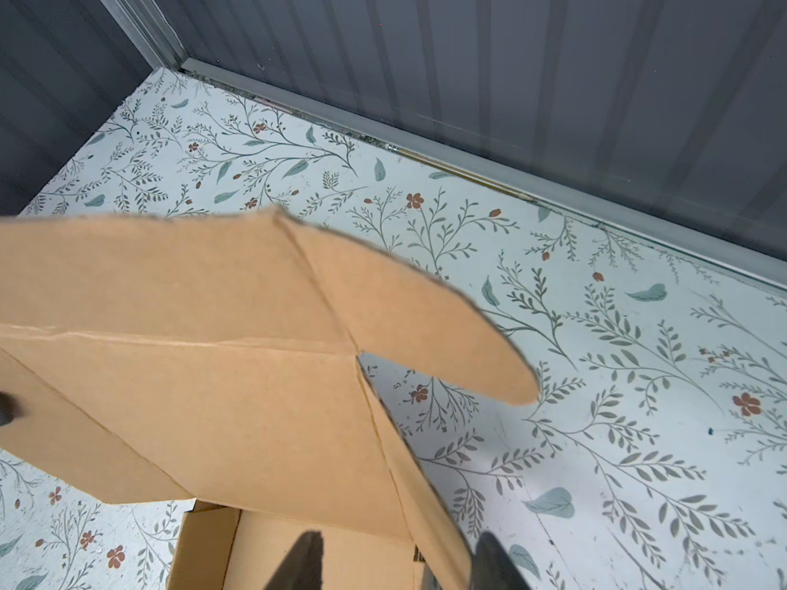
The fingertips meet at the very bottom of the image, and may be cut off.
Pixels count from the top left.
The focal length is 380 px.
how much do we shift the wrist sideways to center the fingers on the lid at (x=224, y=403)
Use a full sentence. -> For the fingers to line up with the lid at (x=224, y=403), the hand should shift 6.6 centimeters to the left.
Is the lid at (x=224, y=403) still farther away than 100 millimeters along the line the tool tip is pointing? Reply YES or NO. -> NO
